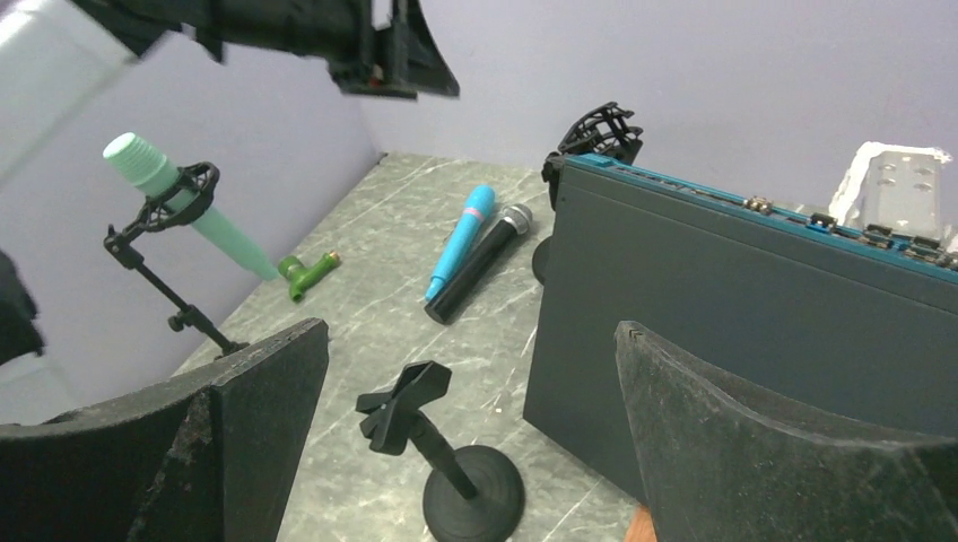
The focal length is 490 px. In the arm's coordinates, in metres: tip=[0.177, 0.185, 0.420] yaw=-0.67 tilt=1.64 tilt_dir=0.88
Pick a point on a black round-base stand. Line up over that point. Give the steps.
Black round-base stand: pixel (477, 519)
Where the gripper would land: below the image
Error right in the image: about -0.110 m
Error up in the image: about 0.073 m
Image right, in the arm's axes = (cos(yaw), sin(yaw)) = (cos(-0.67), sin(-0.67)) = (0.784, -0.621)
Image up, in the arm's axes = (-sin(yaw), cos(yaw)) = (0.621, 0.784)
Move = error right * image right + error up * image up = -0.110 * (0.784, -0.621) + 0.073 * (0.621, 0.784) = (-0.041, 0.126) m
Target = tip + move = (0.177, 0.185) + (-0.041, 0.126) = (0.136, 0.311) m
Distance to move = sqrt((-0.041)^2 + 0.126^2) = 0.133 m
Lined up to begin with (within 0.02 m)? 0.133 >= 0.02, so no
